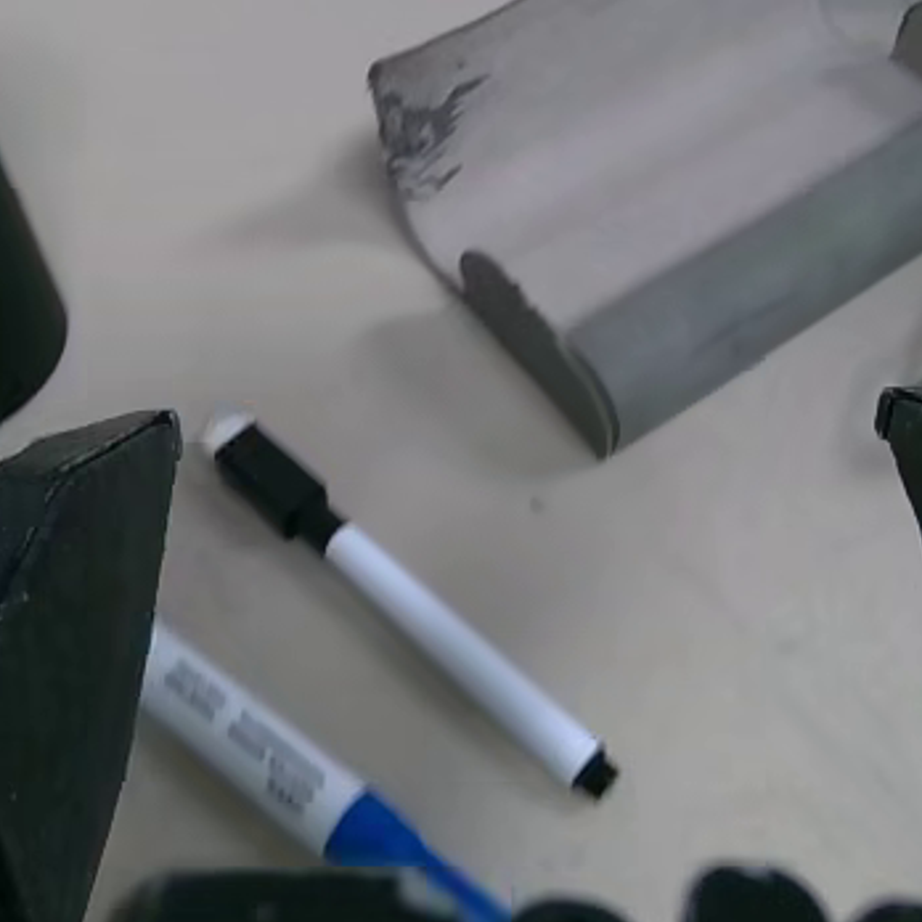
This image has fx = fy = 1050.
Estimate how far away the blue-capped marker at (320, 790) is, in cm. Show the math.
True size ≈ 1.3 cm
Opposite edges: (289, 830), (340, 766)
Size in the image = √((340 − 289)² + (830 − 766)²) = 82 px
Depth = focal length × true size / size in the image = 1050 × 1.3 / 82 = 16.6 cm
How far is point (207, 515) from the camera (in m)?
0.218
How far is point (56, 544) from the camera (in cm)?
7.3
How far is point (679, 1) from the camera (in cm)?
27.2
